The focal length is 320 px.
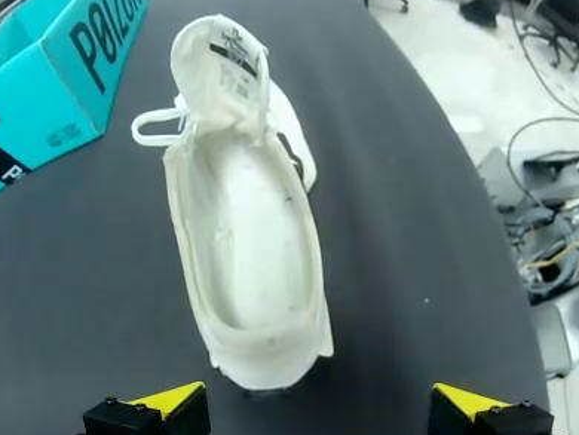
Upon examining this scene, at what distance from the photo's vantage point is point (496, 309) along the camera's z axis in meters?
0.23

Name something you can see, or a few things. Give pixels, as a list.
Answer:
- teal shoebox (40,70)
- shoe (248,233)

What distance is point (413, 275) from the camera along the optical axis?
24.4cm

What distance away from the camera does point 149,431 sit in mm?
60

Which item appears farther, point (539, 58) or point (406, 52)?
point (539, 58)

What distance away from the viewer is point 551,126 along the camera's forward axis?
1435 millimetres

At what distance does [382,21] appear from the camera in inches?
69.99

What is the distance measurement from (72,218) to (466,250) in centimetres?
39.7

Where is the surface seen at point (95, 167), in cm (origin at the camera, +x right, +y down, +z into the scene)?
(-21.9, -6.5, 30.5)

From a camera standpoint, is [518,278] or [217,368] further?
[518,278]

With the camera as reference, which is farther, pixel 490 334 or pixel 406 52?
pixel 406 52

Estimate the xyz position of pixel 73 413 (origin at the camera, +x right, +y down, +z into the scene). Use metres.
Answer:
(-0.205, 0.163, 0.193)

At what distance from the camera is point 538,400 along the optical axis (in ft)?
0.61

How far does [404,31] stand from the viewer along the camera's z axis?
1729mm

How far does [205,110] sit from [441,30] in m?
2.35

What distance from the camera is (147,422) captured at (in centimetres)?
6.1

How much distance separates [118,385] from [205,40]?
0.26 metres
